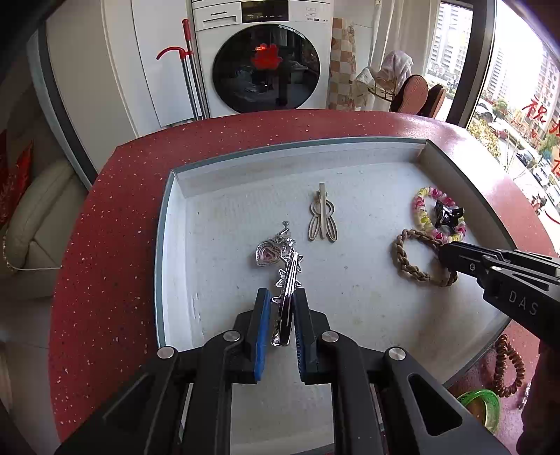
**What's the camera depth reading for the heart pendant at column 268, row 253?**
About 0.151 m

**Could you estimate how far the silver star hair clip at column 289, row 280 is from the camera?**
About 0.134 m

**Pick the farther one: the shallow grey tray at column 165, row 224 or the beige clip at column 322, row 219.**
The beige clip

**Is point column 351, row 162 at less than 0.5 m from the camera?**
Yes

**Work out how far point column 123, row 204 is from the camera's viewpoint.**
About 0.198 m

**How far does the camera sit from point column 194, row 369?**
About 0.062 m

**camera to point column 258, row 261 distance pls**
About 0.148 m

**Along the viewing direction, how far away is point column 362, row 220?**
About 0.170 m

